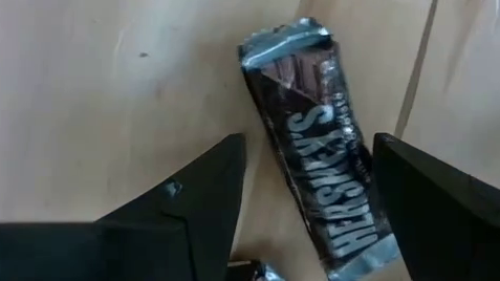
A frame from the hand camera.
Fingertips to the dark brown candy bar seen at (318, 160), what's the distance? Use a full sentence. The gap between the jaw tips and the dark brown candy bar seen at (318, 160) is about 9 mm.
